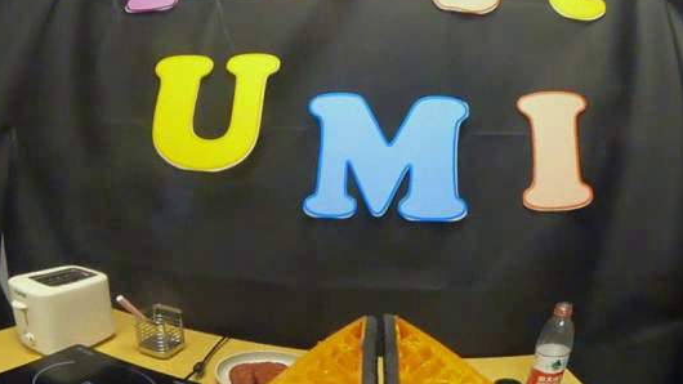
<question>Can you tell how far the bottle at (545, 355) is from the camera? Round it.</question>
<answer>Approx. 58 centimeters.</answer>
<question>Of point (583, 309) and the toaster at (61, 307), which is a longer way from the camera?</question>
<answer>Point (583, 309).</answer>
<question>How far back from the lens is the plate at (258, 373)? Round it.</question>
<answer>Approx. 69 centimeters.</answer>
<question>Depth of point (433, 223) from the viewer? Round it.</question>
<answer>Approx. 88 centimeters.</answer>
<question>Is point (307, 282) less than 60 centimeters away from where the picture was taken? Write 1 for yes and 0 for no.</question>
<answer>0</answer>
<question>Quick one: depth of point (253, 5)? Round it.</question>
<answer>Approx. 93 centimeters.</answer>
